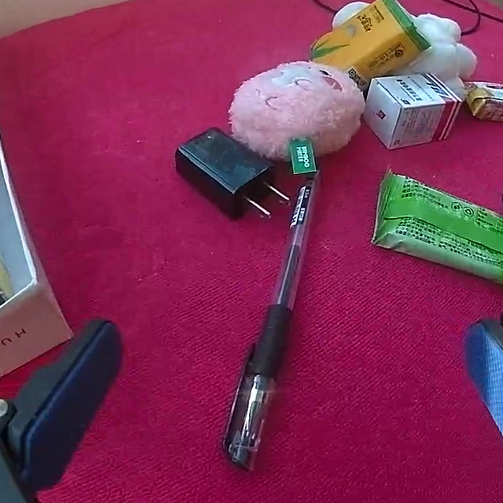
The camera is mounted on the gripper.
Work out whether the black pen at x=255, y=390 or the pink plush at x=299, y=98 is the more distant one.
=> the pink plush
Give an estimate of the overall length of the pink plush at x=299, y=98. Report lengths in centimeters. Roughly is fine.
=> roughly 7 cm
Straight-line distance, the black pen at x=255, y=390 to the packet at x=422, y=222, in centimeters? Roughly is fine.
=> roughly 11 cm
